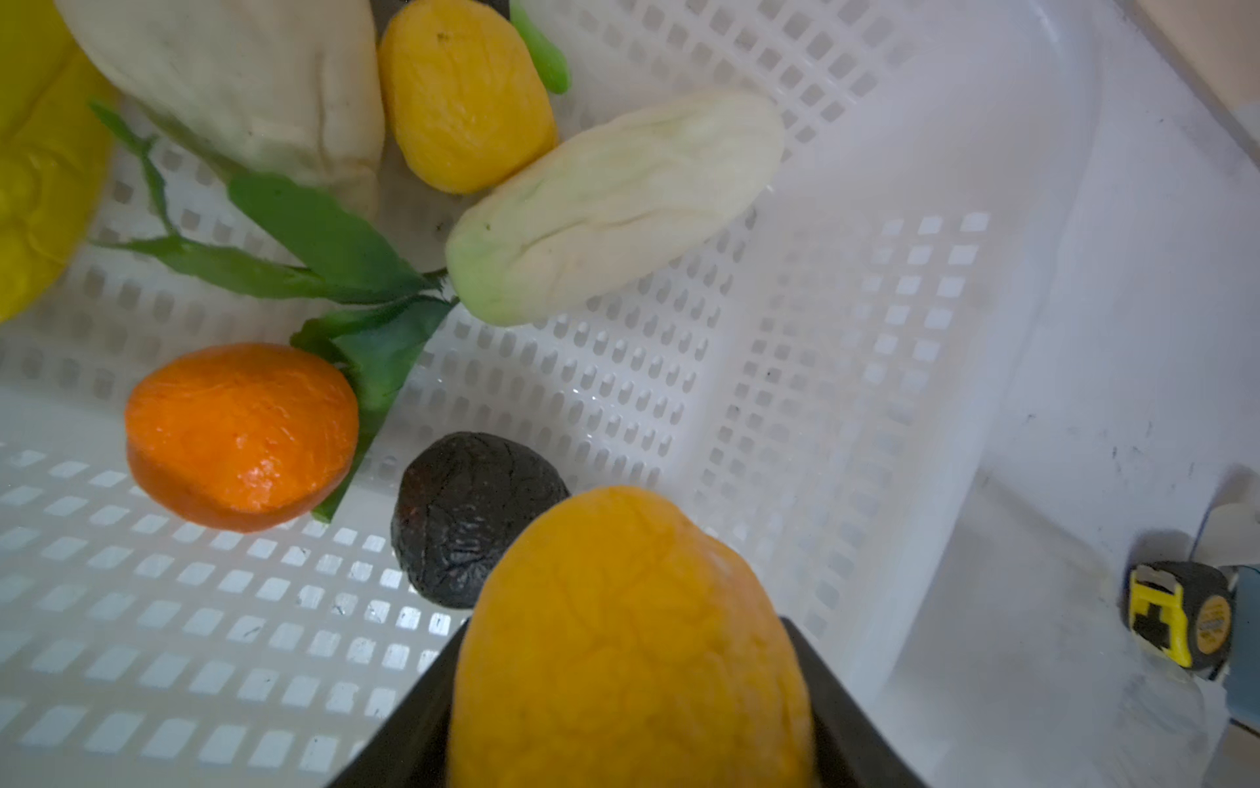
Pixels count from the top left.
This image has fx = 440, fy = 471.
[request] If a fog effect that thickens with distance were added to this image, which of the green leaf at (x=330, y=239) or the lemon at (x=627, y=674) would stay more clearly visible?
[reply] the lemon
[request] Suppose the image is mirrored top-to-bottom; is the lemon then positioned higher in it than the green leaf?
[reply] yes
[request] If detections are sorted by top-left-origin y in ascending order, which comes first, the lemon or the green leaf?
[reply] the green leaf
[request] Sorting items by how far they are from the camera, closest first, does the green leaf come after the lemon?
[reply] yes
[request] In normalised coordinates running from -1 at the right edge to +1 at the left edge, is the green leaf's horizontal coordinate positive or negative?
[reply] positive
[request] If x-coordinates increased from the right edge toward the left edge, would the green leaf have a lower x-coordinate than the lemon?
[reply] no
